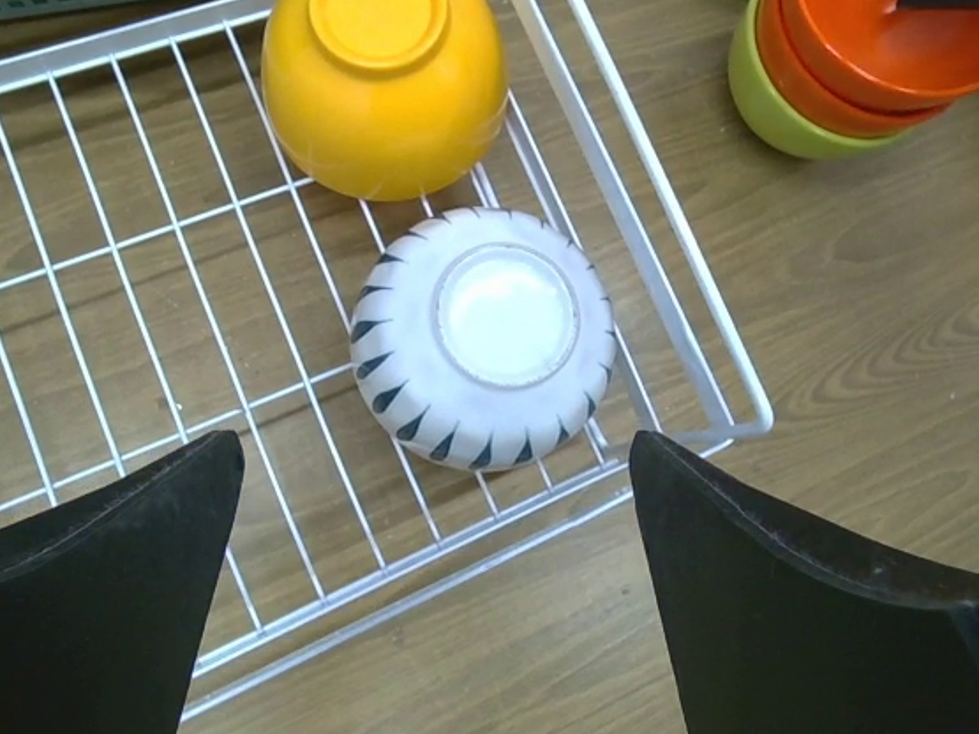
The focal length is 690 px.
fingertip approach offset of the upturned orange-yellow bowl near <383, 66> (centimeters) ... 16.7
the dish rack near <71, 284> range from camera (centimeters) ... 32.3
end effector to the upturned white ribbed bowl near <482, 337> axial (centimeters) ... 8.7
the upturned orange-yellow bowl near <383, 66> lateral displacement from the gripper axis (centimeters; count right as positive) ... -2.3
